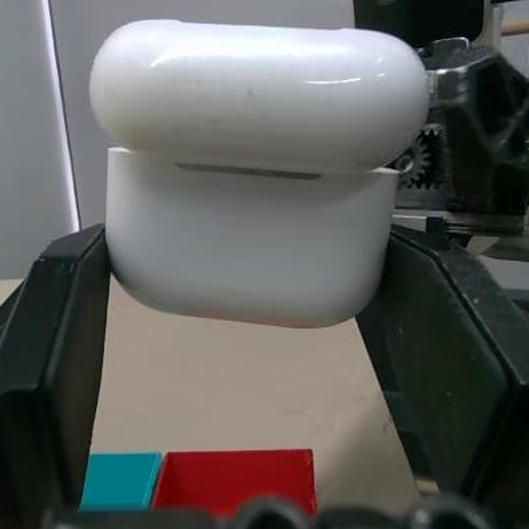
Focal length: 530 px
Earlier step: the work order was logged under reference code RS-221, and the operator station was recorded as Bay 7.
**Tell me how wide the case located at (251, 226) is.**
The physical width of the case located at (251, 226) comes out to 4.8 cm.

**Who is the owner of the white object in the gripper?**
The photo cannot show who owns it.

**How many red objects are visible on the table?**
One red object.

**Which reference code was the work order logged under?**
RS-221.

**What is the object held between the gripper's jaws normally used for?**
It is normally used to store and charge wireless earbuds.

